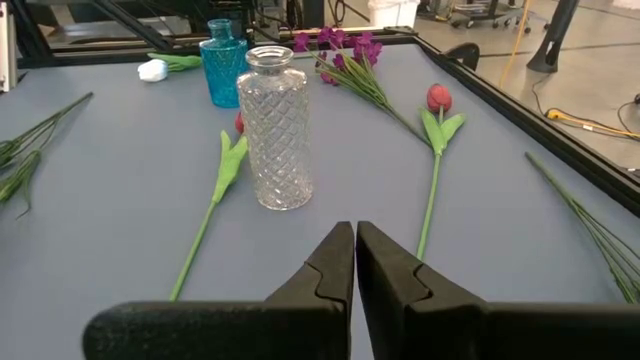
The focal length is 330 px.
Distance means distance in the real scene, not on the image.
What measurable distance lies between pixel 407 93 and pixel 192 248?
37.9 centimetres

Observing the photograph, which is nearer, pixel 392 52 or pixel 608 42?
pixel 392 52

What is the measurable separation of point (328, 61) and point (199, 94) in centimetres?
22.5

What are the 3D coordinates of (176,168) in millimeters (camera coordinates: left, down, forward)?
(158, -14, 344)

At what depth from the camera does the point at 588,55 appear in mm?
3206

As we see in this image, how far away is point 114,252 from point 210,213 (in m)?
0.078

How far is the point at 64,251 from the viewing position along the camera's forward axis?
0.834 feet

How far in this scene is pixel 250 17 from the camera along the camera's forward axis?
619 millimetres

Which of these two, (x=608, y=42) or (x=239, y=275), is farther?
(x=608, y=42)

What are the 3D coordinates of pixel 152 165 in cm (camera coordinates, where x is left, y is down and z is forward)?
(18.7, -1.8, 34.8)

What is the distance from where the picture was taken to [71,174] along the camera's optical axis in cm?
33.5

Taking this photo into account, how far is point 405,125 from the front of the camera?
416mm

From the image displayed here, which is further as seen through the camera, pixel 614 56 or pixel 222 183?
pixel 614 56

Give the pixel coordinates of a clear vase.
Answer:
[278,126]

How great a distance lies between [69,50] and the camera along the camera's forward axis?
24.00 inches

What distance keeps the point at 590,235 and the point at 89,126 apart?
561 millimetres

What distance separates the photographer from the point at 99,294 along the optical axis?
224 mm

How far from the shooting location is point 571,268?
9.48 inches
